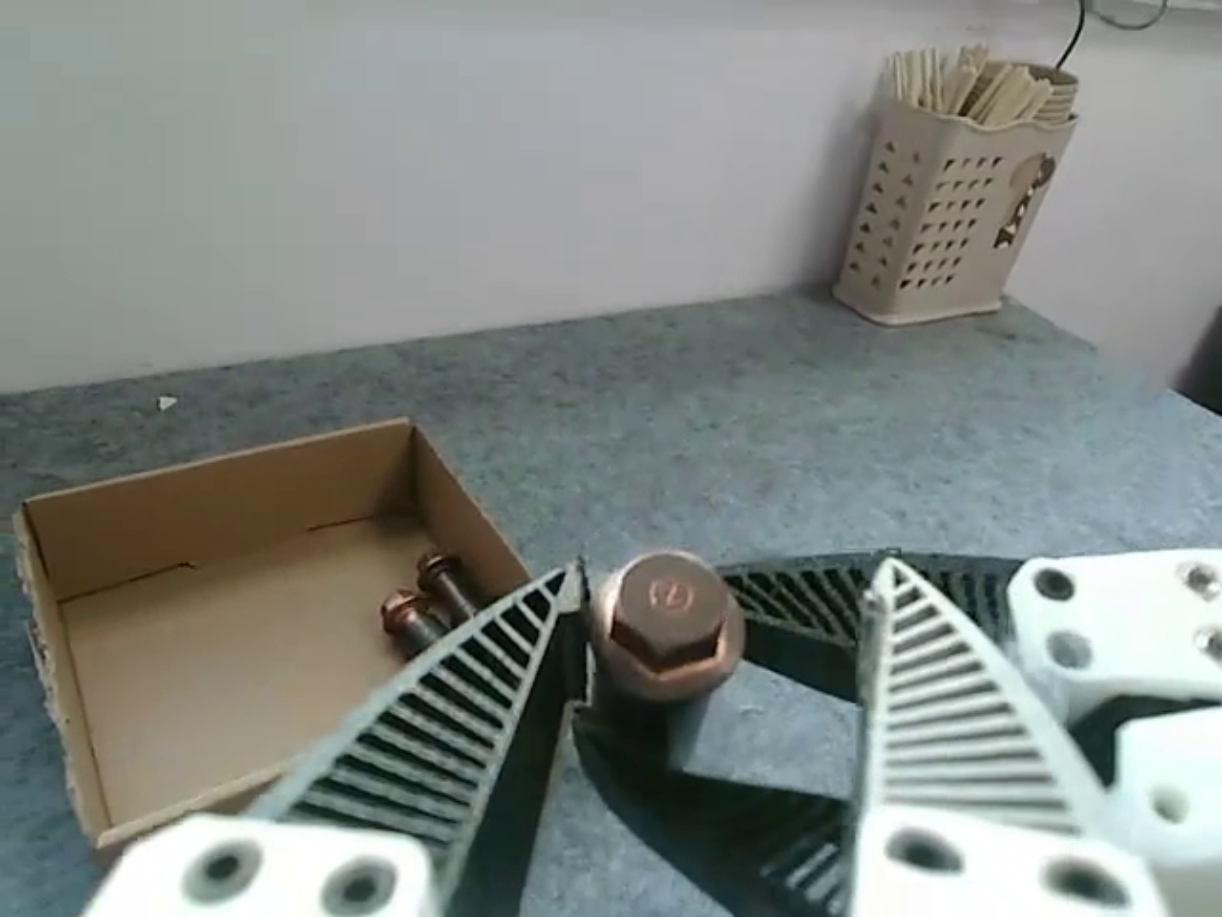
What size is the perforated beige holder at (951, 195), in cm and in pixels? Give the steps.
Physical span ≈ 15.5 cm
Edges: (926, 320), (976, 124)
Span in pixels = sqrt((976 - 926)^2 + (320 - 124)^2) = 202 px
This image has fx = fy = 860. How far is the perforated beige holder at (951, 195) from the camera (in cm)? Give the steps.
Distance = focal length * physical span / span in pixels = 860 * 15.5 / 202 = 66.0 cm
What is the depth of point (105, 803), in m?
0.279
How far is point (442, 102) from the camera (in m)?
0.468
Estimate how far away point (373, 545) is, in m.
0.391
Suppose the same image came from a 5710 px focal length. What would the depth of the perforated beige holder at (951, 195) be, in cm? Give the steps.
Distance = focal length * physical span / span in pixels = 5710 * 15.5 / 202 = 438.1 cm
